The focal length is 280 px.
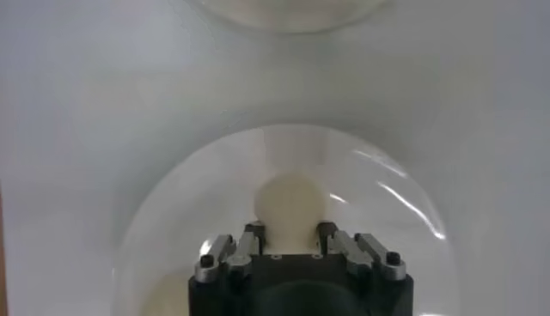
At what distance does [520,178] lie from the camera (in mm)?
293

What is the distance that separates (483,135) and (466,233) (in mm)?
103

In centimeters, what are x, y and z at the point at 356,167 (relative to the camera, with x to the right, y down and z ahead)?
(7.4, 0.4, 26.6)

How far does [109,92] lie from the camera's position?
0.262 metres

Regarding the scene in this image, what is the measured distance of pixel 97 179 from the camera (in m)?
0.260

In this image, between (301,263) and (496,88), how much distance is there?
28.7 cm

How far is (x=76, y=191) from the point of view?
25.9 centimetres

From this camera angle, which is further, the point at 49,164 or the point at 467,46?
the point at 467,46

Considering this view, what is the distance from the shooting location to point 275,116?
273 millimetres

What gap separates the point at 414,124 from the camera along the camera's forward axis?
0.284 metres

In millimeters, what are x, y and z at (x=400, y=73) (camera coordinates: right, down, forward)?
(125, -91, 284)

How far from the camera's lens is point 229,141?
0.833ft

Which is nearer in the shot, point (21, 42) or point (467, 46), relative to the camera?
point (21, 42)

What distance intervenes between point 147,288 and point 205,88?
19.1cm

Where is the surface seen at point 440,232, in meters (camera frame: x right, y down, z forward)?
(0.158, 0.067, 0.272)

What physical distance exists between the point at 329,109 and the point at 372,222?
117mm

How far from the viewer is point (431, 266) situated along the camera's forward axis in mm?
274

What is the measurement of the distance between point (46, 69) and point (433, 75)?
1.225 feet

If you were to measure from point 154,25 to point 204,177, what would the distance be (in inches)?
6.00

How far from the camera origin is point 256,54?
0.273m
